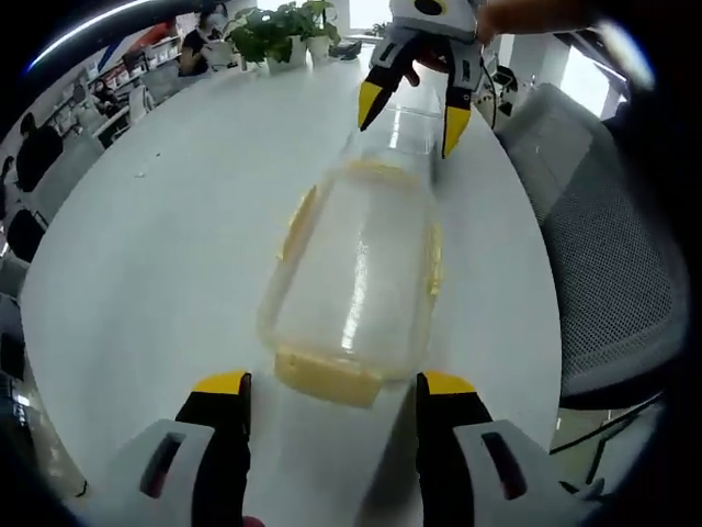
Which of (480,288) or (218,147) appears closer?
(480,288)

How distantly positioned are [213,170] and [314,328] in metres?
0.24

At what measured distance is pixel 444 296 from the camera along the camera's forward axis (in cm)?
15.7

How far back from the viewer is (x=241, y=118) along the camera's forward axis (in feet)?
1.07

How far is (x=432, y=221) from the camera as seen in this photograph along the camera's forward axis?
0.19m

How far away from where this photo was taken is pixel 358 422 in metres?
0.12

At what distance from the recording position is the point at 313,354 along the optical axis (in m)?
0.14

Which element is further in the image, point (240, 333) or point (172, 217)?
point (172, 217)

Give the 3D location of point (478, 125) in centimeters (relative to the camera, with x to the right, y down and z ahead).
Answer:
(25.3, -26.4, 32.6)

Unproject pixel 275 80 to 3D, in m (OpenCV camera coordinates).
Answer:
(-0.190, -0.510, 0.469)

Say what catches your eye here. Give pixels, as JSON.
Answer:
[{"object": "mesh office chair", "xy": [603, 253]}, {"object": "clear plastic food container", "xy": [357, 275]}]

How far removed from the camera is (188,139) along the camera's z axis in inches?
12.07

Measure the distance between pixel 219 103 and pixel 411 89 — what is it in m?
0.46

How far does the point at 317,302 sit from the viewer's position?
156 mm

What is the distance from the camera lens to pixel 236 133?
29.3 cm

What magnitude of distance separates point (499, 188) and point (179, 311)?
1.165 feet

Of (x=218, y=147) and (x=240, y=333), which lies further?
(x=218, y=147)

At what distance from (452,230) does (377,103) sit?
134 mm
